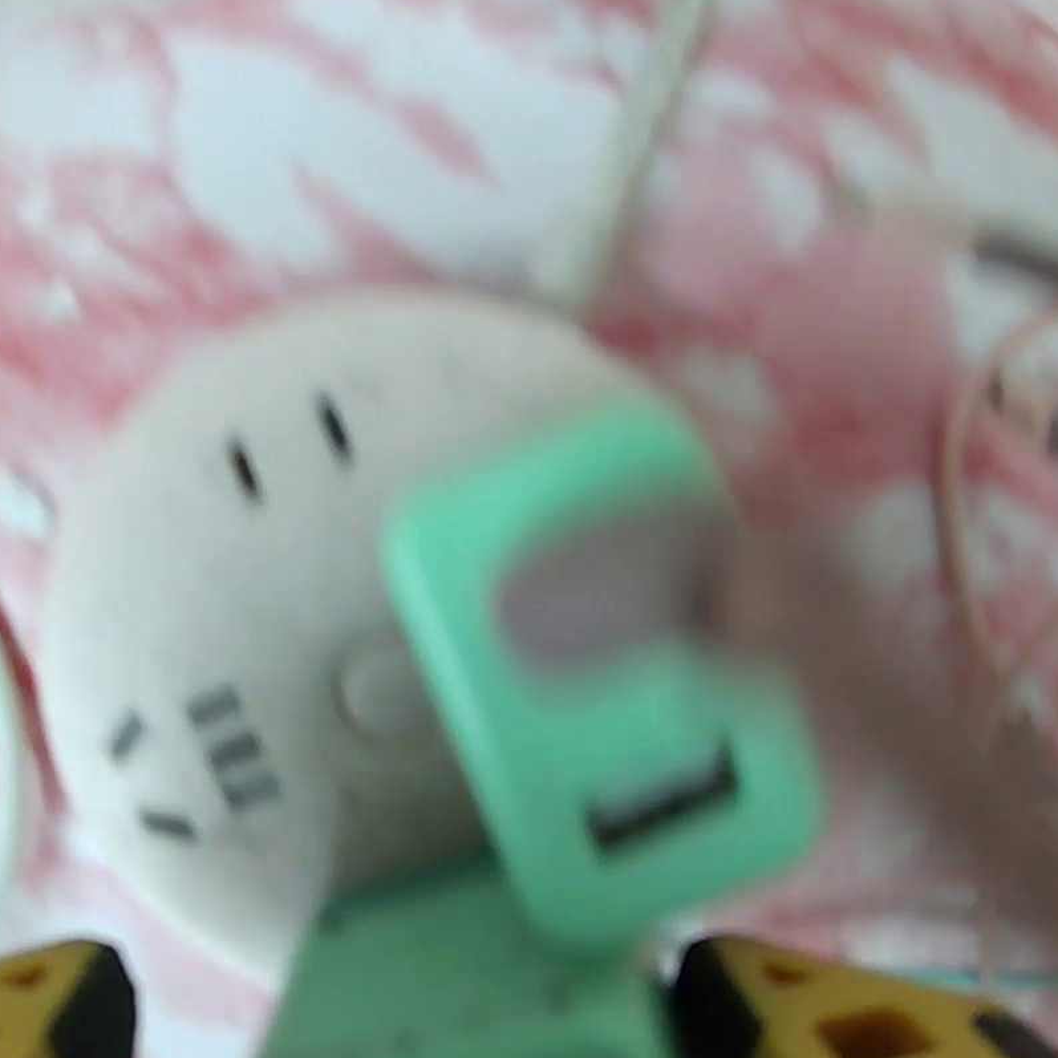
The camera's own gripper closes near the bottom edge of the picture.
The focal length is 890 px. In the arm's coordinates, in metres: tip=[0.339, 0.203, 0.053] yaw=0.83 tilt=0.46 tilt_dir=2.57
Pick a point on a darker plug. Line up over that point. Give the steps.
Darker plug: at (458, 1052)
Going straight down, the gripper lands at: (425, 1004)
Gap right in the picture ~ 0.004 m
Gap up in the picture ~ 0.009 m (as if seen from straight overhead; perspective puts the point's pixel below the landing spot)
Picture right, in the arm's axes = (cos(yaw), sin(yaw)) = (cos(0.83), sin(0.83)) = (0.675, 0.738)
Picture up, in the arm's axes = (-sin(yaw), cos(yaw)) = (-0.738, 0.675)
Move = gap right * picture right + gap up * picture up = 0.004 * (0.675, 0.738) + 0.009 * (-0.738, 0.675) = (-0.004, 0.009) m
New position = tip + move = (0.339, 0.203) + (-0.004, 0.009) = (0.335, 0.212) m
Distance to move = sqrt((-0.004)**2 + 0.009**2) = 0.010 m
Lined up before the move (within 0.02 m)? 0.010 < 0.02, so yes
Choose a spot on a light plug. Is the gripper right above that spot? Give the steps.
Light plug: at (604, 667)
Going straight down, the gripper lands at: (425, 1004)
Gap right in the picture ~ 0.016 m
Gap up in the picture ~ 0.040 m
Picture right, in the arm's axes = (cos(yaw), sin(yaw)) = (cos(0.83), sin(0.83)) = (0.675, 0.738)
Picture up, in the arm's axes = (-sin(yaw), cos(yaw)) = (-0.738, 0.675)
Move = gap right * picture right + gap up * picture up = 0.016 * (0.675, 0.738) + 0.040 * (-0.738, 0.675) = (-0.019, 0.039) m
New position = tip + move = (0.339, 0.203) + (-0.019, 0.039) = (0.320, 0.242) m
Distance to move = sqrt((-0.019)**2 + 0.039**2) = 0.043 m
Lined up (within 0.02 m)? 0.043 >= 0.02, so no
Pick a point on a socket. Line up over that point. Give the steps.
Socket: at (232, 613)
Going straight down, the gripper lands at: (425, 1004)
Gap right in the picture ~ -0.026 m
Gap up in the picture ~ 0.042 m
Picture right, in the arm's axes = (cos(yaw), sin(yaw)) = (cos(0.83), sin(0.83)) = (0.675, 0.738)
Picture up, in the arm's axes = (-sin(yaw), cos(yaw)) = (-0.738, 0.675)
Move = gap right * picture right + gap up * picture up = -0.026 * (0.675, 0.738) + 0.042 * (-0.738, 0.675) = (-0.049, 0.009) m
New position = tip + move = (0.339, 0.203) + (-0.049, 0.009) = (0.290, 0.212) m
Distance to move = sqrt((-0.049)**2 + 0.009**2) = 0.050 m
Lined up before the move (within 0.02 m)? 0.050 >= 0.02, so no
